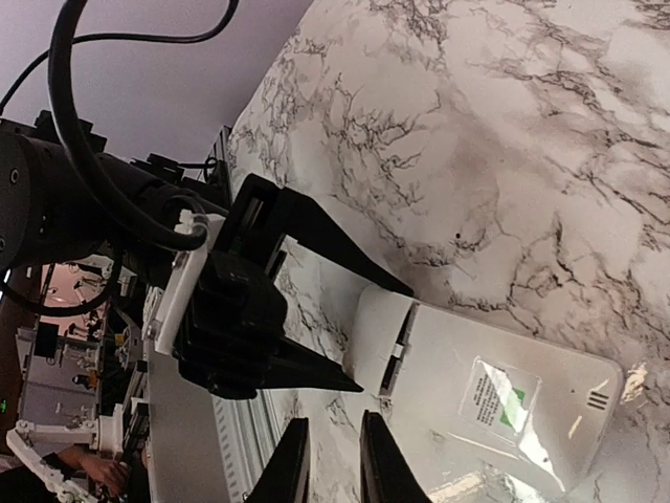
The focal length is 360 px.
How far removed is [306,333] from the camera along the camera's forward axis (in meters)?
0.273

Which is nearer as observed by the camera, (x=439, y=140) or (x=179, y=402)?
(x=439, y=140)

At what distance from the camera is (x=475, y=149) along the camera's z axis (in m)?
0.187

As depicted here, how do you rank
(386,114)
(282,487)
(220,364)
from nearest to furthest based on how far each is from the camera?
(282,487)
(220,364)
(386,114)

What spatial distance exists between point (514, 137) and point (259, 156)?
346 mm

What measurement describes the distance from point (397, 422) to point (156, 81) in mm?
641

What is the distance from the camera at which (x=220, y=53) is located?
21.32 inches

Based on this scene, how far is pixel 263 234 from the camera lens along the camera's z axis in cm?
16.2

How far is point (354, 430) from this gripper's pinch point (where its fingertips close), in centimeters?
12.9

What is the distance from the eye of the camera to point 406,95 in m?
0.246

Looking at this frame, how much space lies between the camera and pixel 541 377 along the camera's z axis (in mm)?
113

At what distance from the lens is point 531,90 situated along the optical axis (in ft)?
0.532

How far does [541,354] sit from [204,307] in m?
0.119

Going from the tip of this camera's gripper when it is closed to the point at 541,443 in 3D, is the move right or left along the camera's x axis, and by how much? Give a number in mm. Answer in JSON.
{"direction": "right", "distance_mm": 78}

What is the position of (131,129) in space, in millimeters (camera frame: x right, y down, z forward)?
(-381, -233, 609)

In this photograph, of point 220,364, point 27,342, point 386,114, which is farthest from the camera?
point 27,342

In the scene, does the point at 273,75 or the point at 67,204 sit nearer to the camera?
the point at 67,204

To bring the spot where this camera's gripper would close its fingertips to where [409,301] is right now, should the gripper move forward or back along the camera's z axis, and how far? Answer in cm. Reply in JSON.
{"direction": "forward", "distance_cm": 8.3}

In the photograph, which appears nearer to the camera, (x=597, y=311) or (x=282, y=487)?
(x=282, y=487)

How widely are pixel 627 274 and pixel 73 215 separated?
0.224 m

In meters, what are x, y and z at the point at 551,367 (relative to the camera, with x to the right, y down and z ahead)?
(0.083, 0.044, 0.111)

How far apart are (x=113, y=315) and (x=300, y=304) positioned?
11.847 feet

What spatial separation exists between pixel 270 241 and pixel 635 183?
0.165 m

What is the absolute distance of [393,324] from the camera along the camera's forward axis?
0.586 ft

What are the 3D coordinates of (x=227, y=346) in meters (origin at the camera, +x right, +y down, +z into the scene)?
(-0.026, 0.025, 0.089)

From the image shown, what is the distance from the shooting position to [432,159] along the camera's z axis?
0.212m

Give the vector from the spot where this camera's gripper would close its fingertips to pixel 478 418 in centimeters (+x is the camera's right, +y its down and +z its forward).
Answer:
(6.1, 1.9, 3.6)
